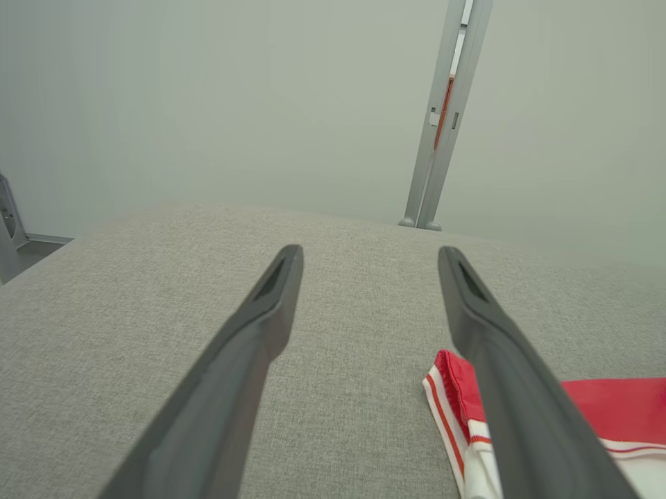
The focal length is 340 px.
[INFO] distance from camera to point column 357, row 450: 8.4 inches.
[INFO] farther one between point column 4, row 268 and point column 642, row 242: Point column 642, row 242.
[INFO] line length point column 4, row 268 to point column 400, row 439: 32.8 inches.
